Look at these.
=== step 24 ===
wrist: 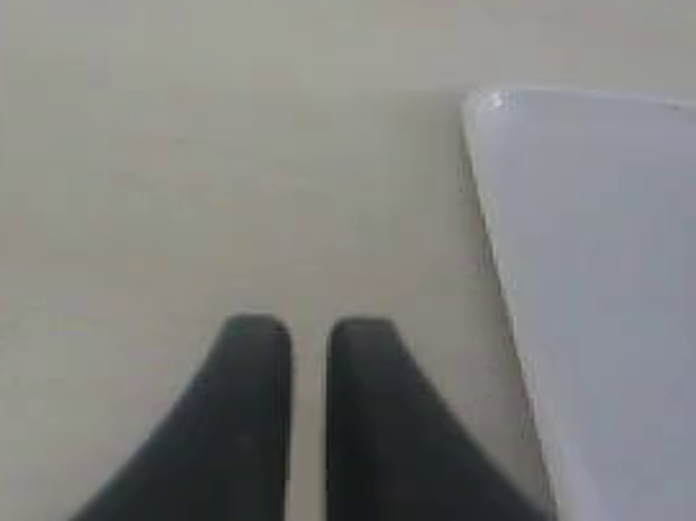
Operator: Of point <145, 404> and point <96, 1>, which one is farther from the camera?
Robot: point <96, 1>
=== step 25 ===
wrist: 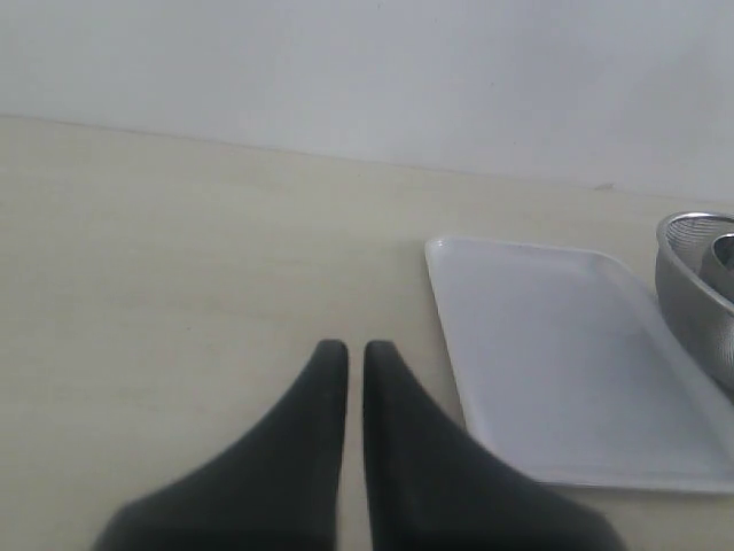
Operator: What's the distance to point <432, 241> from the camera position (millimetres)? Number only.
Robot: 552
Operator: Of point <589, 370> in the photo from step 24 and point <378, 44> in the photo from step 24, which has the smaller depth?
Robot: point <589, 370> in the photo from step 24
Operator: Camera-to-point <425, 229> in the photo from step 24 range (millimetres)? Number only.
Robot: 468
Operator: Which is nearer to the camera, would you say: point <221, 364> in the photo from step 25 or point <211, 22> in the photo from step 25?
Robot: point <221, 364> in the photo from step 25
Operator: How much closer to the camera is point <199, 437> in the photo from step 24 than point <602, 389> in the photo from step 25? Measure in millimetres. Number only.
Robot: 315
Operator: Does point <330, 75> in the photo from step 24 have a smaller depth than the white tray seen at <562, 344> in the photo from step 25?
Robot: no
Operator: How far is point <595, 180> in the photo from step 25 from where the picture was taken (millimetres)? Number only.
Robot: 739
